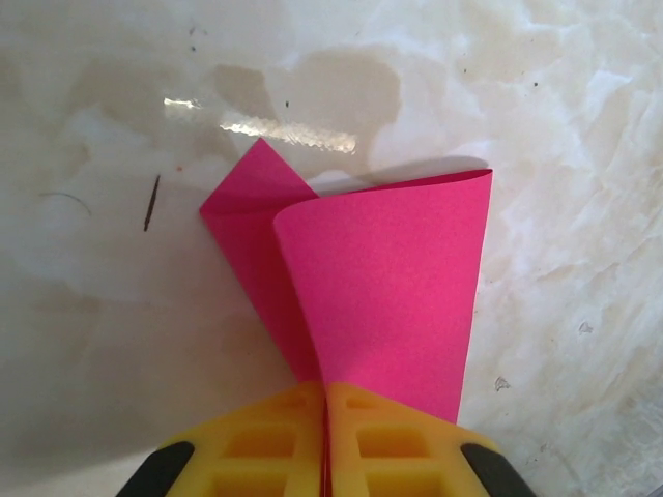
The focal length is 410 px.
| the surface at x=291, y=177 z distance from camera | 81 mm. |
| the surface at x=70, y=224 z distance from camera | 65 mm. |
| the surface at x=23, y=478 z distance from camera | 76 mm. |
